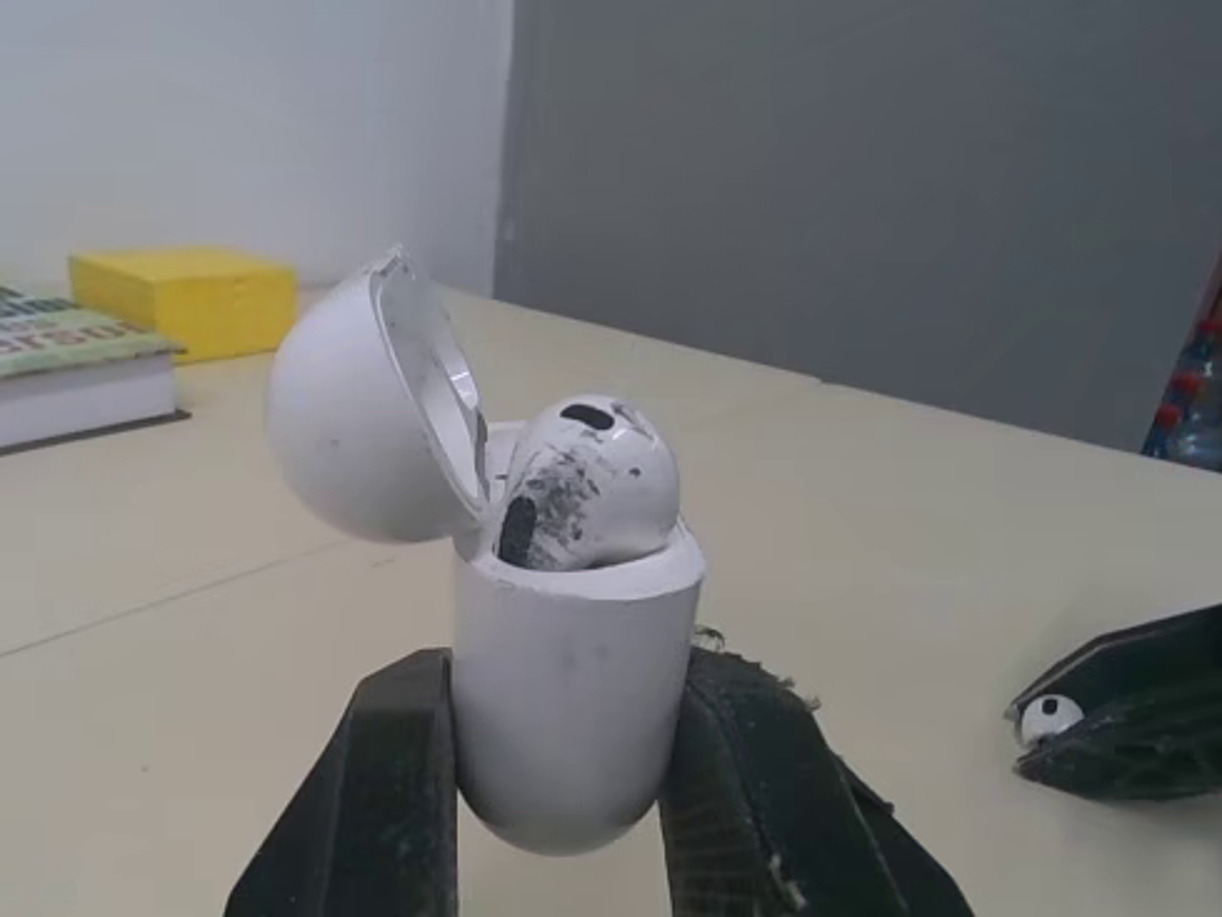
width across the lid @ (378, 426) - 0.017 m
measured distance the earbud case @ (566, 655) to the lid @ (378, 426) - 0.022 m
